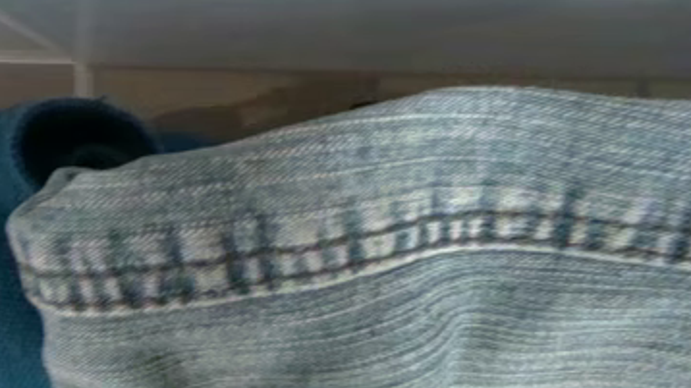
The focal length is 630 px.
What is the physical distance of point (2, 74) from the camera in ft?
0.615

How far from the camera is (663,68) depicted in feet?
0.726

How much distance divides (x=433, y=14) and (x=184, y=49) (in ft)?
0.248

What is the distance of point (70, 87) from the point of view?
0.622 ft

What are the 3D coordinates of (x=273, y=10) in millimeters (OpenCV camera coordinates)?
(-22, -55, 189)

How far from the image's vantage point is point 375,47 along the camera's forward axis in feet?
0.646

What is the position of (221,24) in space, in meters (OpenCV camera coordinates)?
(-0.038, -0.051, 0.188)

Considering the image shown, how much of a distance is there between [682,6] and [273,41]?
4.64 inches

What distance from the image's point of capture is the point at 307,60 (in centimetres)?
19.3

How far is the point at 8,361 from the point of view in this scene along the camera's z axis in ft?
0.352

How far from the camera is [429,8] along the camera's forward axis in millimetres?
193

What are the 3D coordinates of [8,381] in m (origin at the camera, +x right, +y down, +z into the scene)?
(-0.062, 0.035, 0.108)

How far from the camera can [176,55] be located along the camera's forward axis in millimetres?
189

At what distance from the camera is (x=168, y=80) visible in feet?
0.621
